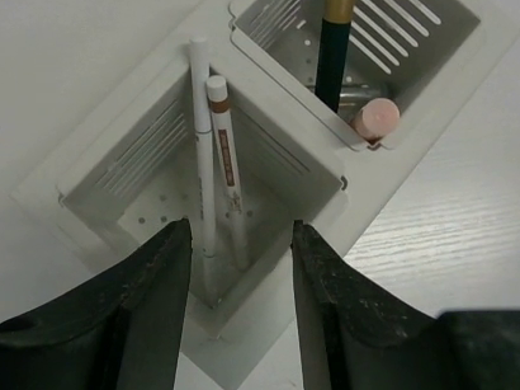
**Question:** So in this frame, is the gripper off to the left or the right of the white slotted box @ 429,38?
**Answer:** left

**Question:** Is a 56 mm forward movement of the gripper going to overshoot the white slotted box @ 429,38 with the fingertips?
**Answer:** no

